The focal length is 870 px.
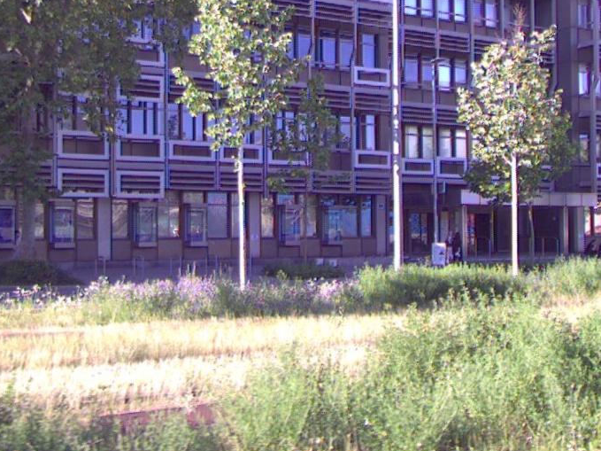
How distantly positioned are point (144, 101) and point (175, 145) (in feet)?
7.66

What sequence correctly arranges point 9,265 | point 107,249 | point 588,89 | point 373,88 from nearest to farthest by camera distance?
point 9,265
point 107,249
point 373,88
point 588,89

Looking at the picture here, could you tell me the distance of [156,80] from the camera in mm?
37583

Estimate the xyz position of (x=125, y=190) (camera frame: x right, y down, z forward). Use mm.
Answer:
(-7767, -1464, 38020)

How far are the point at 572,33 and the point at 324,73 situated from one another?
18.6 meters

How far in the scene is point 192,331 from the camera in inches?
388

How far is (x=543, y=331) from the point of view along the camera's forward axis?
6.86m

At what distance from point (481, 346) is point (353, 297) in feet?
26.8

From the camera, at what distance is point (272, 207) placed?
138 ft

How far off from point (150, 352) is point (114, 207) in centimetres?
2994

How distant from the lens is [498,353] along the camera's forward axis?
255 inches

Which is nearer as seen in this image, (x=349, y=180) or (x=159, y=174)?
(x=159, y=174)

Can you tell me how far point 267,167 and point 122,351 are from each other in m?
26.3

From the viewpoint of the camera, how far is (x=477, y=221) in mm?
54107

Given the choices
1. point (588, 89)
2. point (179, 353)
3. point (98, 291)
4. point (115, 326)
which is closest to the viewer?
point (179, 353)

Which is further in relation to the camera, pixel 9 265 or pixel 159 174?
pixel 159 174

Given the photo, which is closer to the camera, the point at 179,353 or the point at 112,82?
the point at 179,353

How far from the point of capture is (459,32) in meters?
51.0

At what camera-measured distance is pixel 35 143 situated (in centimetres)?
2887

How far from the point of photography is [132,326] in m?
10.7

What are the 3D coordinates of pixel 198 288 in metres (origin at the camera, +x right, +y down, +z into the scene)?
(-1.75, 1.02, 14.78)

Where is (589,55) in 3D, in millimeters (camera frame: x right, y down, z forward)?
(16941, -9608, 52403)

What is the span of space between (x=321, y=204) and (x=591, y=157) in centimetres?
1884
